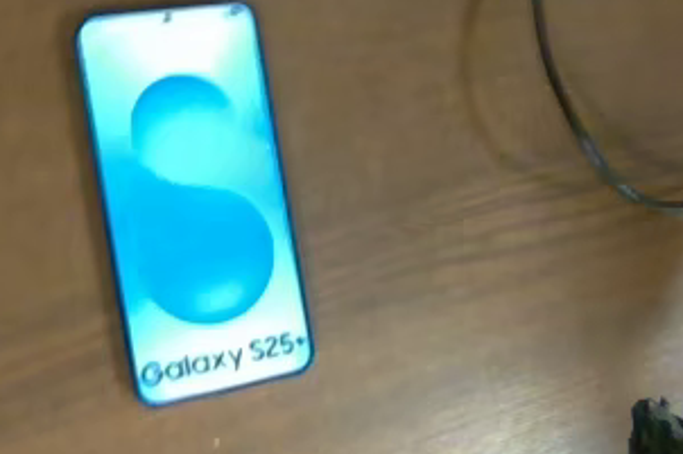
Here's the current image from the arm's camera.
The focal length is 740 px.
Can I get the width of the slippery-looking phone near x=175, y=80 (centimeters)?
Approximately 7.3 centimeters

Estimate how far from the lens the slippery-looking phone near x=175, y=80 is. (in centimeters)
Approximately 30.3 centimeters

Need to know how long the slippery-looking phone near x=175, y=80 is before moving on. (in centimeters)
Approximately 15.8 centimeters

